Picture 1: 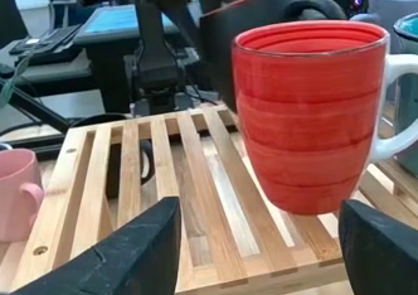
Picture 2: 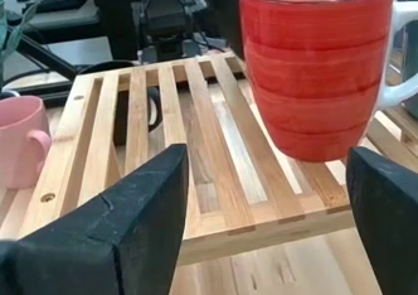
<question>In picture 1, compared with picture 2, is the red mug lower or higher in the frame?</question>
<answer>lower</answer>
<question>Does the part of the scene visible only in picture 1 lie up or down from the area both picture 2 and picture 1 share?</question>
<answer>up</answer>
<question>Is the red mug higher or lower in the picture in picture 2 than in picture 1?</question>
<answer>higher</answer>
